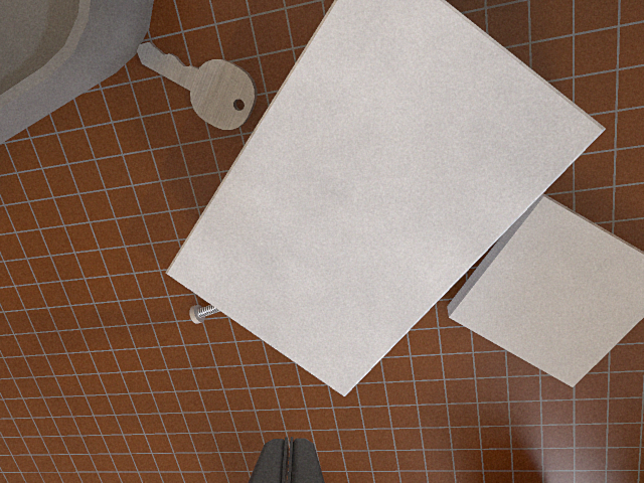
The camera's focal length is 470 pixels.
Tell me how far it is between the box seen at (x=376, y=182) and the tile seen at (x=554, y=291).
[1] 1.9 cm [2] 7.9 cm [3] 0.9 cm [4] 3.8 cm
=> 2
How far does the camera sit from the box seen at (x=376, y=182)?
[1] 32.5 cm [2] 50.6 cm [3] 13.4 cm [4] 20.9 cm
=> 3
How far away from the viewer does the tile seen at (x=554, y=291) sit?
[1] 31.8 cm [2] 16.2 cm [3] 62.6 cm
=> 2
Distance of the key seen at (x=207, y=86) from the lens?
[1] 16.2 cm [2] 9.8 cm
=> 1
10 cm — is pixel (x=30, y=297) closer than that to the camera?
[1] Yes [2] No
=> 2
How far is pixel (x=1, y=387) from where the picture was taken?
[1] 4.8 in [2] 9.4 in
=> 2
